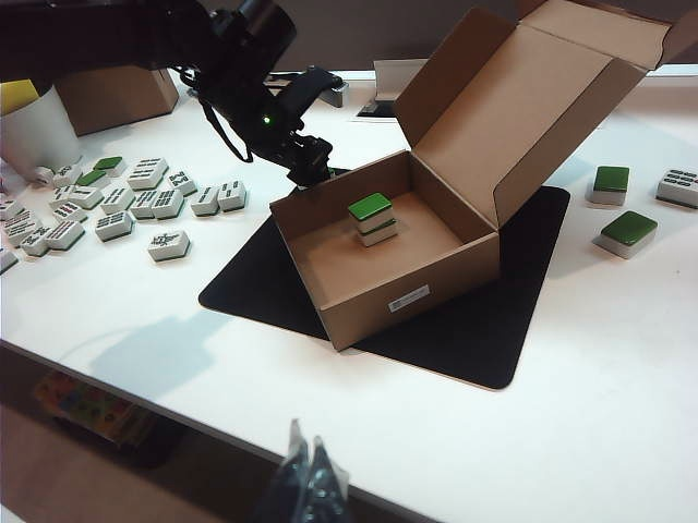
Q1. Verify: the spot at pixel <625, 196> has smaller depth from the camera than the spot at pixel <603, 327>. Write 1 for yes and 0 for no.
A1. 0

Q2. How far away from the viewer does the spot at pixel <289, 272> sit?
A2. 585 millimeters

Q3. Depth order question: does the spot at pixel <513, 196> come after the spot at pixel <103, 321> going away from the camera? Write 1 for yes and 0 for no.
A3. 0

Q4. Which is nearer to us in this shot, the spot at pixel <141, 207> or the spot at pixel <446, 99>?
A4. the spot at pixel <446, 99>

